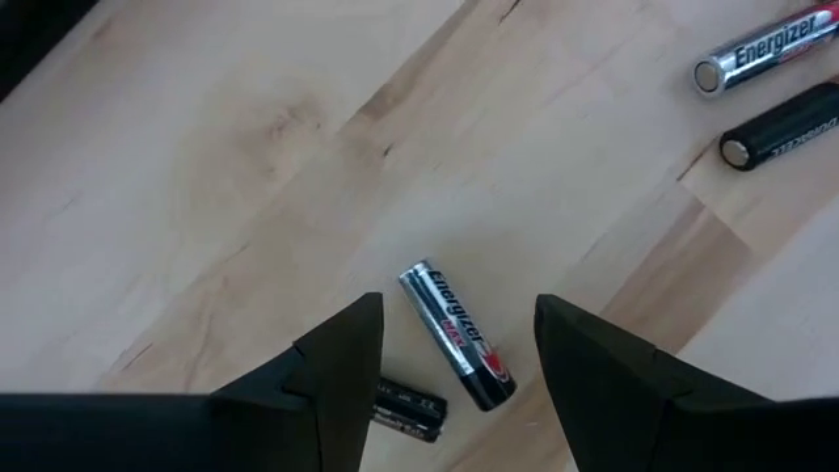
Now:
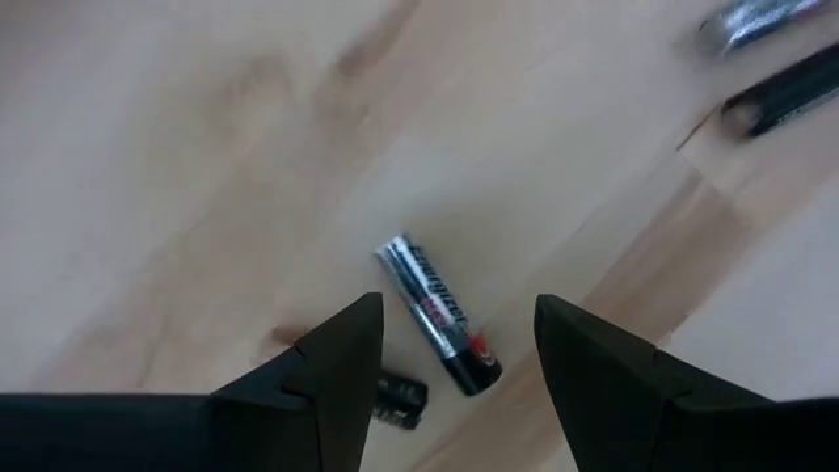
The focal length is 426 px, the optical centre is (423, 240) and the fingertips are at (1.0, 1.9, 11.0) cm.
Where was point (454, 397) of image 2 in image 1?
[471, 412]
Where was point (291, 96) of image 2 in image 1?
[322, 139]
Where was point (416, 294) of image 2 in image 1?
[436, 316]
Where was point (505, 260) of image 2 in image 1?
[518, 283]
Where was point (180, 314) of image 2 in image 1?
[219, 330]
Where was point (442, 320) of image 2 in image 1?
[460, 340]
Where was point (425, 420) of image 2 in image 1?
[444, 433]
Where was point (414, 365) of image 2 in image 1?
[434, 381]
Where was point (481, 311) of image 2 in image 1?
[496, 331]
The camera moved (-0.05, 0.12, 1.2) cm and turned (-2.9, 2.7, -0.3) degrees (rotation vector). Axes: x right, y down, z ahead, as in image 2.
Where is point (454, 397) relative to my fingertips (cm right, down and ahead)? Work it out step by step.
Same point in image 1: (471, 412)
Lens distortion: small
With the camera's turn undone = (471, 412) rotated by (2.9, -2.7, 0.3) degrees = (449, 387)
Parallax in y = 387 - 397 = -10 px
Pixels from centre = 387 - 240 = 147 px
Depth = (focal length · move down - pixels from centre · move ahead) / parallax = (426 · 0.12 - 147 · 1.2) / (-10) = (51.12 - 176.4) / (-10) = -125.28 / (-10) = 12.5 cm
Right of the camera = (x - centre x) · depth / focal length = (454 - 423) · 12.5 / 426 = 0.9 cm
Down from the camera = (y - centre y) · depth / focal length = (397 - 240) · 12.5 / 426 = 4.6 cm
Offset = (right, down, depth) - fingertips = (0.9, 4.6, 12.5) - (1.0, 1.9, 11.0) = (-0.1, 2.7, 1.5) cm
If I closed now, would that point be between the fingertips? no
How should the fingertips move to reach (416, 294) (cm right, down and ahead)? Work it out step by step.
Same point in image 1: (436, 316)
Lens distortion: small
With the camera's turn undone = (436, 316) rotated by (2.9, -2.7, 0.3) degrees = (416, 294)
Parallax in x = 416 - 416 = 0 px, too small to triangulate
Depth by eye ≈ 12.0 cm
Right of the camera = (x - centre x) · depth / focal length = (416 - 423) · 12.0 / 426 = -0.2 cm
Down from the camera = (y - centre y) · depth / focal length = (294 - 240) · 12.0 / 426 = 1.5 cm
Offset = (right, down, depth) - fingertips = (-0.2, 1.5, 12.0) - (1.0, 1.9, 11.0) = (-1.2, -0.4, 1.0) cm
If I closed now, would that point be between the fingertips? maybe
